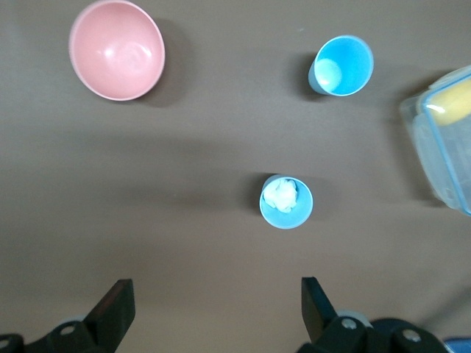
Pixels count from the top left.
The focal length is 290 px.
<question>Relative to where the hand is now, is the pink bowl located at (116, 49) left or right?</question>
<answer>I'd say left.</answer>
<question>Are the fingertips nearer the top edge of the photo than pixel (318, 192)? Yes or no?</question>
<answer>No.</answer>
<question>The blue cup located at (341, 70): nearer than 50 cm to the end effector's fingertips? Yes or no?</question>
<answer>yes</answer>
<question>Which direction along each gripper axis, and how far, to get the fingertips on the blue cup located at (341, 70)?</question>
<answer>Measured from the fingertips in the end effector's frame, the blue cup located at (341, 70) lies 17.4 cm to the right, 19.3 cm up and 29.6 cm forward.</answer>
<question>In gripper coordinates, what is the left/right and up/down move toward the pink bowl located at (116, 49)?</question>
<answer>Move the gripper 17.2 cm to the left and 22.4 cm up.</answer>
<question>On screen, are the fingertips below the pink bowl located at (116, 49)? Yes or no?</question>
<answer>Yes.</answer>
